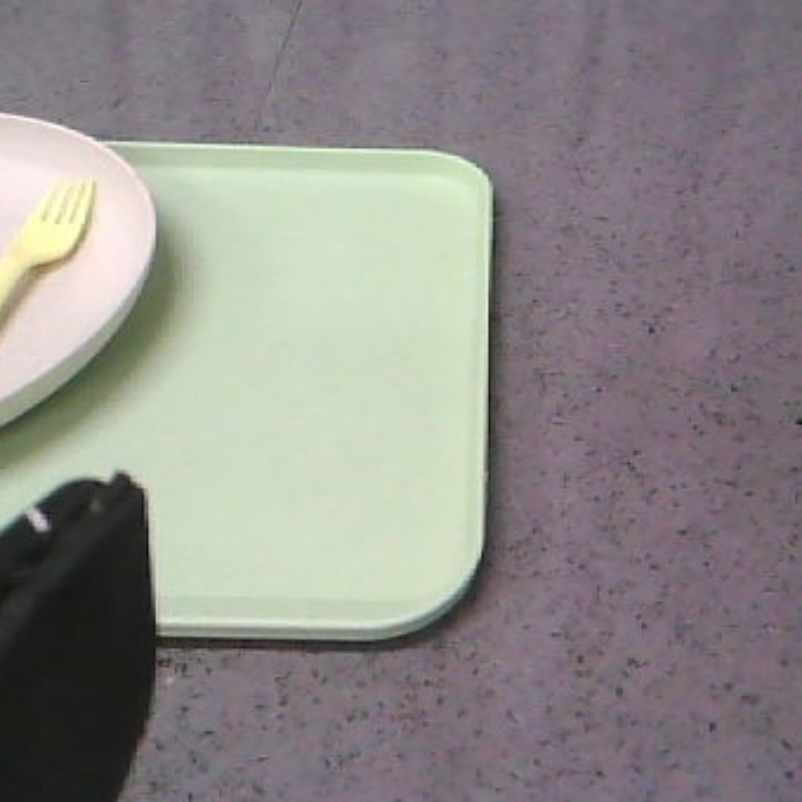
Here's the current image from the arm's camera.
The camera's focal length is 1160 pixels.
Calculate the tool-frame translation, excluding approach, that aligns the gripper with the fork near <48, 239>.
Go 196 millimetres to the left and 108 millimetres down.
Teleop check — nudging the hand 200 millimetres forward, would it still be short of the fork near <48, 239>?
Yes
